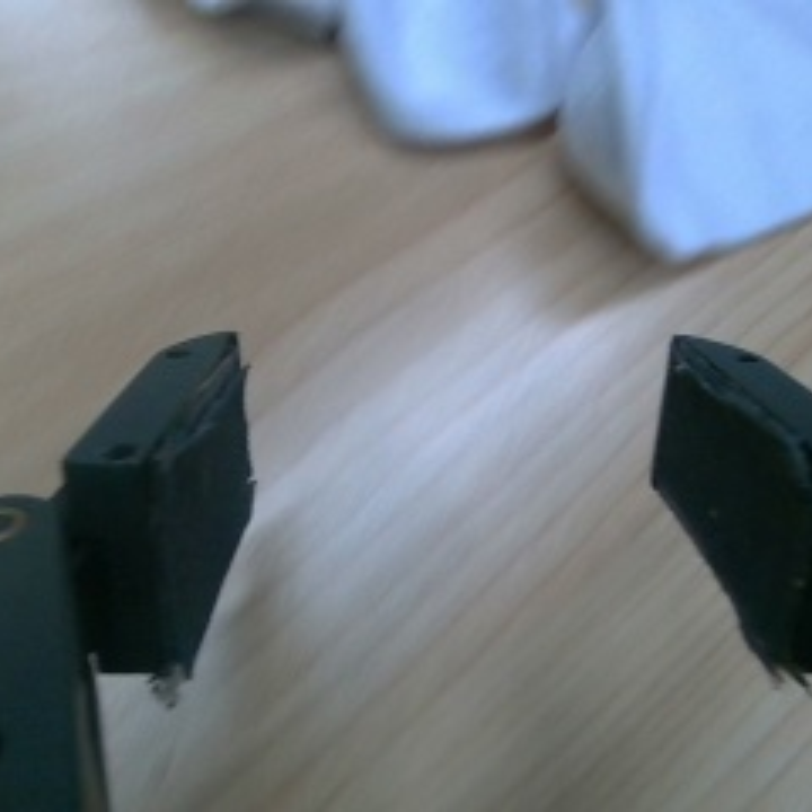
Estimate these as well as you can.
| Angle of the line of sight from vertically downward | 26° |
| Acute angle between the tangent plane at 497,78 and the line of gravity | 74° |
